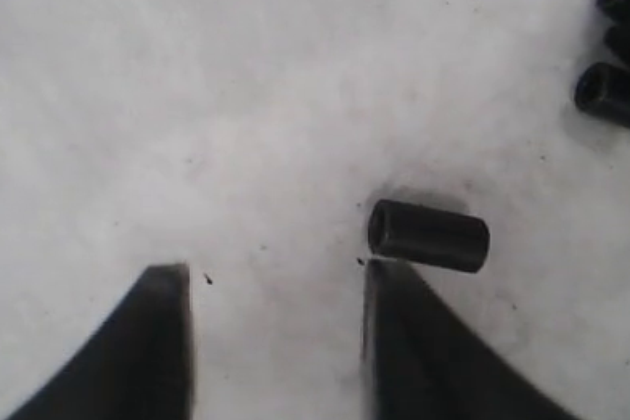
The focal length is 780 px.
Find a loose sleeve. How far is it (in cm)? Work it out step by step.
Position in the image: (428, 235)
Opposite edges: (369, 225), (489, 247)
Span in the image = √((489 − 369)² + (247 − 225)²) = 122 px
True span ≈ 3.9 cm
Depth = focal length × true span ÷ span in the image = 780 × 3.9 ÷ 122 = 24.9 cm
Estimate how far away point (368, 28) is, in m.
0.265
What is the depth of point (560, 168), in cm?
27.3
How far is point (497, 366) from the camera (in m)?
0.085
